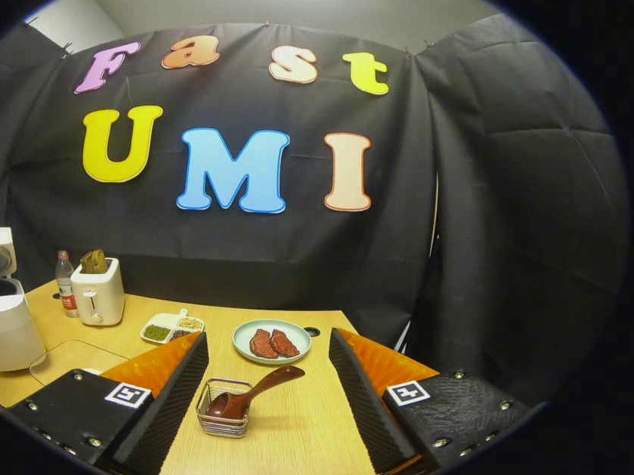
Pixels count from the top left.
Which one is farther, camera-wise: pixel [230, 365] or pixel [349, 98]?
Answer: Pixel [349, 98].
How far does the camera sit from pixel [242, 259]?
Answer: Roughly 0.760 m.
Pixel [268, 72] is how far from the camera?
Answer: Roughly 0.680 m.
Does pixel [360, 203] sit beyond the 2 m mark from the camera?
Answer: No.
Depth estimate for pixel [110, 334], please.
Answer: Roughly 0.413 m.
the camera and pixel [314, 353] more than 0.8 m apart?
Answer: No.
